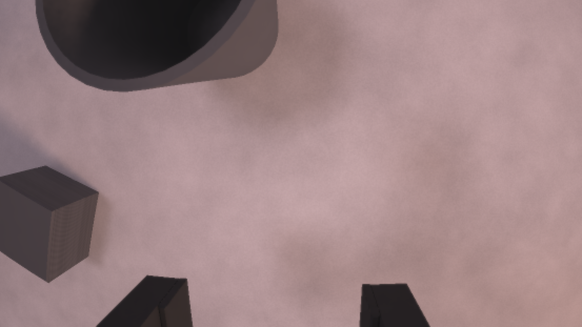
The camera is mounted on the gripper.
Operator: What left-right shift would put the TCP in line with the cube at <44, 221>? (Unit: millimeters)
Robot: 118 mm left
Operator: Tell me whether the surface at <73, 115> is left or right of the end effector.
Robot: left
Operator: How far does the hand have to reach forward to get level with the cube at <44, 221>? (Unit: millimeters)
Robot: 54 mm
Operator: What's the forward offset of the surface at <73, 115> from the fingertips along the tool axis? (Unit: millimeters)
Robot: 96 mm
